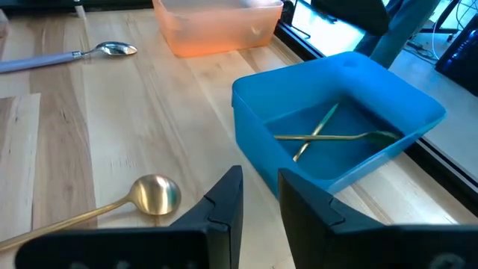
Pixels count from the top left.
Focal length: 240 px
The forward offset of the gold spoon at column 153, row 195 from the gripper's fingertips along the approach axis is 7.3 cm.
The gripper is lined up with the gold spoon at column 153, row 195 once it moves 8.5 cm left and 6.1 cm down.
